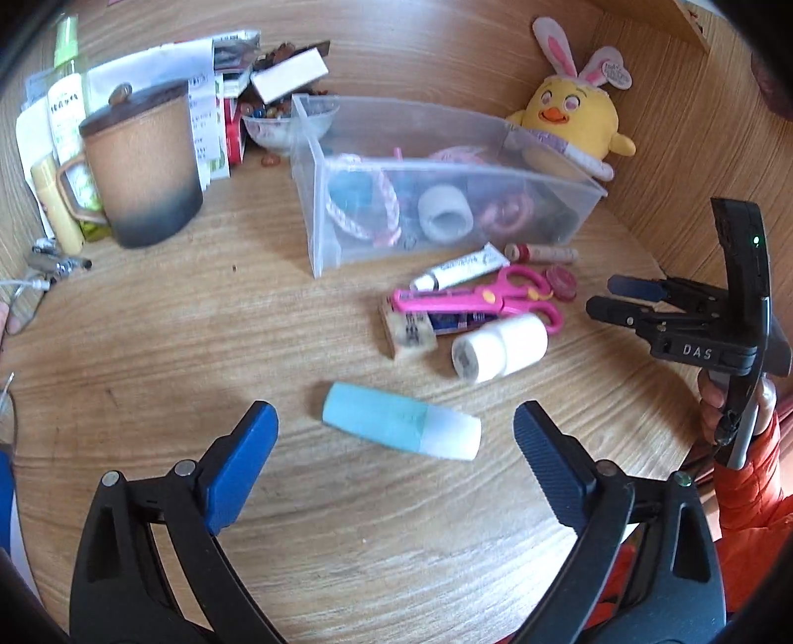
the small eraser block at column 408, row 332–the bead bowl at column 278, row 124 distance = 9.1 inches
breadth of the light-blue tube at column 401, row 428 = 0.9 inches
